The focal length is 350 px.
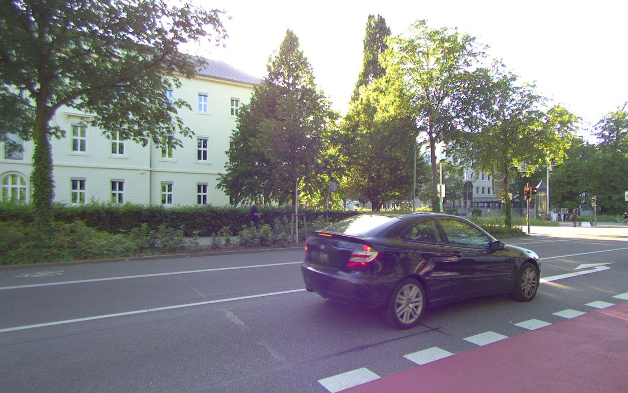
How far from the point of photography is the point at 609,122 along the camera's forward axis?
51.5m

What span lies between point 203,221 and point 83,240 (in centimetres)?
730

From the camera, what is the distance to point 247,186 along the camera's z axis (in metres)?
23.3

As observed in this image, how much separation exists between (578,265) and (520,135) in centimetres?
1277

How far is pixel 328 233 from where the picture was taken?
4.22 metres

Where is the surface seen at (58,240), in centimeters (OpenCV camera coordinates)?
(-753, 126, 1043)

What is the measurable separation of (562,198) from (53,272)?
63.6 metres

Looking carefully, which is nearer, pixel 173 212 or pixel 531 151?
pixel 173 212

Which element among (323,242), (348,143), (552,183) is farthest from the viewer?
(552,183)

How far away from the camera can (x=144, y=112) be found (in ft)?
36.1

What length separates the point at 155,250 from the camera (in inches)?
457

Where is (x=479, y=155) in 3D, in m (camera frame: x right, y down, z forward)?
(9.84, -2.36, 20.97)

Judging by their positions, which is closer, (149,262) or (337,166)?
(149,262)

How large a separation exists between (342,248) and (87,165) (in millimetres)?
30245

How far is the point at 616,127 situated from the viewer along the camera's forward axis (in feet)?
168

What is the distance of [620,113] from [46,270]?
6705 cm

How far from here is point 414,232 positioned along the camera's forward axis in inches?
187

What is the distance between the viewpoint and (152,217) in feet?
55.3

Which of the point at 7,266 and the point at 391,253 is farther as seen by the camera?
the point at 7,266

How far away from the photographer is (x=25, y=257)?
9687 mm

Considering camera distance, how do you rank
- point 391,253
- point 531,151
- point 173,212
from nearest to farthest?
point 391,253
point 173,212
point 531,151

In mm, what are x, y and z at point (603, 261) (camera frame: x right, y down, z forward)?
(7882, 1696, 9480)

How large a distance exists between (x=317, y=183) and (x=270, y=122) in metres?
11.3
